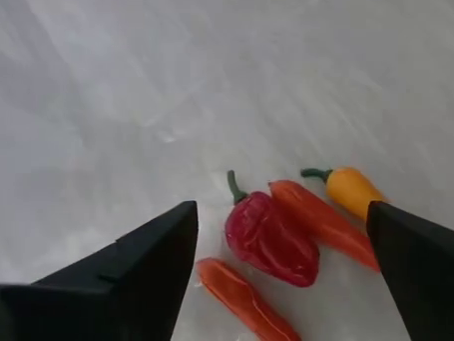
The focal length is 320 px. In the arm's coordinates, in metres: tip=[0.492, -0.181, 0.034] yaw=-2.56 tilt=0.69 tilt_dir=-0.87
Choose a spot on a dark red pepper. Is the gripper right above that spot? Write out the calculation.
Dark red pepper: at (269, 240)
Going straight down, the gripper lands at: (287, 224)
Error right in the image ≈ -0.006 m
Error up in the image ≈ -0.006 m
Image right, in the arm's axes = (cos(yaw), sin(yaw)) = (cos(-2.56), sin(-2.56)) = (-0.836, -0.549)
Image up, in the arm's axes = (-sin(yaw), cos(yaw)) = (0.549, -0.836)
Move = error right · image right + error up · image up = -0.006 · (-0.836, -0.549) + (-0.006) · (0.549, -0.836) = (0.002, 0.008) m
Goal = tip + move = (0.492, -0.181) + (0.002, 0.008) = (0.494, -0.173) m
Distance to move = √(0.002² + 0.008²) = 0.008 m
Lined up (within 0.02 m)? 0.008 < 0.02, so yes
